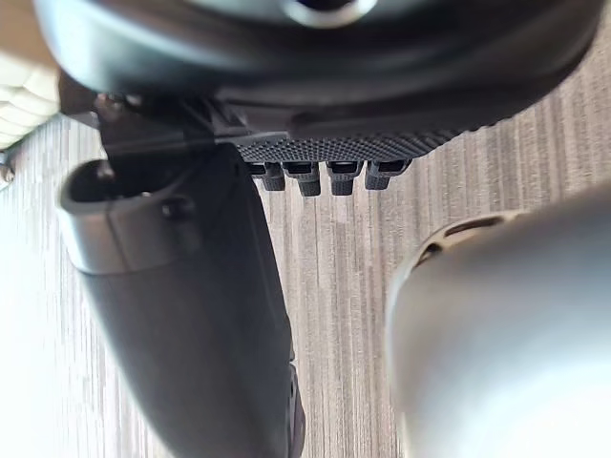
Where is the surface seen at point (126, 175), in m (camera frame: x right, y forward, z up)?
(-0.028, 0.044, 0.009)

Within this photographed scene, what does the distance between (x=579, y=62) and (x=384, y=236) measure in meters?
0.58

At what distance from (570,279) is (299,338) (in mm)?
695

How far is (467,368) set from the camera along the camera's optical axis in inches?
3.55

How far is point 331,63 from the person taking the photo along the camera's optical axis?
1.72 inches

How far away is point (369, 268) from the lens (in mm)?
637

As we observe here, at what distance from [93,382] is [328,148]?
1581 millimetres

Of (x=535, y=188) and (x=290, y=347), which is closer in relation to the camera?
(x=290, y=347)

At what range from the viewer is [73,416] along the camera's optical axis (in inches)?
50.23

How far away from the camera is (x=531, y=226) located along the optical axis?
0.10 meters

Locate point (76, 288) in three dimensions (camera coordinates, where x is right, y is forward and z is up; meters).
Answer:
(-1.070, 1.305, -0.253)

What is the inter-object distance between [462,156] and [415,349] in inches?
21.06

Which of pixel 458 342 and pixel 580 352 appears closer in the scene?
pixel 580 352

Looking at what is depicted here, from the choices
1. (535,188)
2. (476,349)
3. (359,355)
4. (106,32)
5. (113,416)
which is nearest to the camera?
(106,32)

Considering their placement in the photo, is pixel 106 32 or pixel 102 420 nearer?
pixel 106 32

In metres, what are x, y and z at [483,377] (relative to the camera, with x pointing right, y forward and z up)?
(0.051, 0.085, -0.043)

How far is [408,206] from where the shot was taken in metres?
0.60

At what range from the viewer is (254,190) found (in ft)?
0.20

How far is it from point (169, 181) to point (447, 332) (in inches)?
3.92

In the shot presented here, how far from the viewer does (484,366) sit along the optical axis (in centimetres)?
8.6

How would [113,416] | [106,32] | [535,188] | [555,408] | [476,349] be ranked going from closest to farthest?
[106,32]
[555,408]
[476,349]
[535,188]
[113,416]

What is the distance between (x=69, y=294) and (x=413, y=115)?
5.775 ft

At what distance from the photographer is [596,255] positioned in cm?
8.3
